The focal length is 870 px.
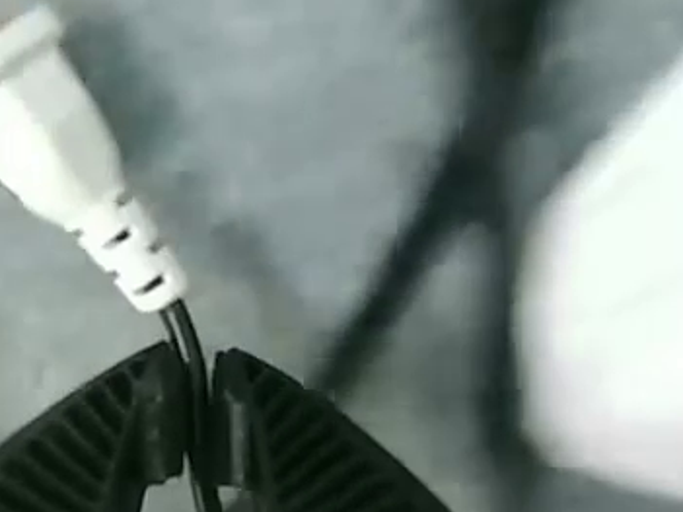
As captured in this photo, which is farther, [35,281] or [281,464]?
[35,281]

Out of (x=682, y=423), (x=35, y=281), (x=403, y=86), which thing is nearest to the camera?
(x=682, y=423)

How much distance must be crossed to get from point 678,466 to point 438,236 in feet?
0.124

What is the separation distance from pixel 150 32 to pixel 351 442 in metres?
0.055

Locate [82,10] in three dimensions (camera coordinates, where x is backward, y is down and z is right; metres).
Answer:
(-0.104, -0.030, -0.031)

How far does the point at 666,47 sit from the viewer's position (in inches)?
3.50

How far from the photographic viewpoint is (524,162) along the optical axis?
100 millimetres

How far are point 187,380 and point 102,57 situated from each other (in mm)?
44

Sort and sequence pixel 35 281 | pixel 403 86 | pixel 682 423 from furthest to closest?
pixel 35 281 → pixel 403 86 → pixel 682 423

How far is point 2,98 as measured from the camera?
99mm

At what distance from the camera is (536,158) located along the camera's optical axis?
0.099 m

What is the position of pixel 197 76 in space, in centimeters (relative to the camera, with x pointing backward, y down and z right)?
(-10.5, -2.2, -1.7)

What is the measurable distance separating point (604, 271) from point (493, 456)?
0.054 metres

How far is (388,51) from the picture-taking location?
97mm

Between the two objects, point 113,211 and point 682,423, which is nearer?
point 682,423

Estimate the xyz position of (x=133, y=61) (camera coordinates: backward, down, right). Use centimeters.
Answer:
(-10.6, -2.4, -2.6)

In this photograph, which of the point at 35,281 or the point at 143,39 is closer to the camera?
the point at 143,39

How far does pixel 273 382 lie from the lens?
0.388 ft

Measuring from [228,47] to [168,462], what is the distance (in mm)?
52

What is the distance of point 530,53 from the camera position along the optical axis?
0.092 meters

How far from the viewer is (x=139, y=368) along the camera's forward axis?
4.48 inches

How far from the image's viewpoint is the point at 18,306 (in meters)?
0.139

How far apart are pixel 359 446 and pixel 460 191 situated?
0.033 meters
